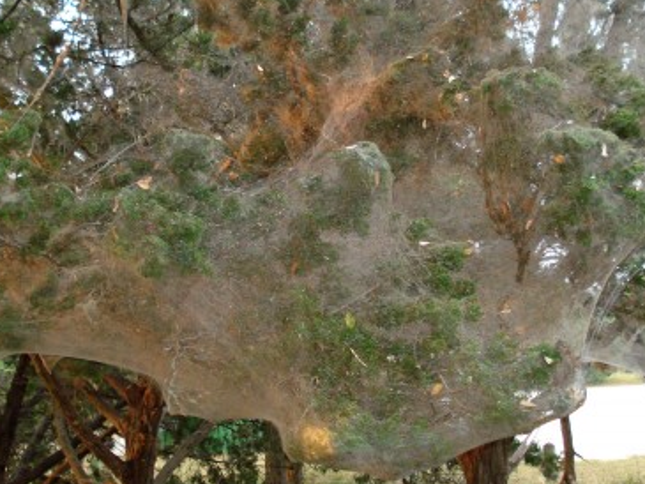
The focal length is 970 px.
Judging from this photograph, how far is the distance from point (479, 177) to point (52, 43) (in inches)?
107

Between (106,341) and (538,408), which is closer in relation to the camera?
(538,408)

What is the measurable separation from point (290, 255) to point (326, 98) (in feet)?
3.60

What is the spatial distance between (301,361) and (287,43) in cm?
163

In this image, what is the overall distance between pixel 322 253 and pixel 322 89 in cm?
115

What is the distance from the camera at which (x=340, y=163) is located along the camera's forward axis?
395 centimetres

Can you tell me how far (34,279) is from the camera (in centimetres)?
423

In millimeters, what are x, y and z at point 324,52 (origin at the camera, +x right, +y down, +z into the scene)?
(9, -959, 4859)

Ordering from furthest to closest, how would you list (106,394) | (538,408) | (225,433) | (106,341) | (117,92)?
(225,433) → (106,394) → (117,92) → (106,341) → (538,408)

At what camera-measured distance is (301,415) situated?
3.99 meters

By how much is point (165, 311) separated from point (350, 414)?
43.0 inches

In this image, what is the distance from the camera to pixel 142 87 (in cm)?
572

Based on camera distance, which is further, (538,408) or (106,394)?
(106,394)

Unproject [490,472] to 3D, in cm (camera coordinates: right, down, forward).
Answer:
(100, 138, 598)

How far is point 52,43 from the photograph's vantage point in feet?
18.8

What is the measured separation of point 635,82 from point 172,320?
2466 mm

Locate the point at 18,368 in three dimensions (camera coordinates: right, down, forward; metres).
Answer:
(-2.62, 1.09, 8.34)

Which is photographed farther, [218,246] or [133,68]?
[133,68]

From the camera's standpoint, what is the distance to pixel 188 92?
548 centimetres

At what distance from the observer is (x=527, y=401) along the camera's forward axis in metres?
3.94

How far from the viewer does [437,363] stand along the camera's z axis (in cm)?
387

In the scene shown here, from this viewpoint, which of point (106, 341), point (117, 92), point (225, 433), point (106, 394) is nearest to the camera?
point (106, 341)

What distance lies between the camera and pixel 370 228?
4.14m
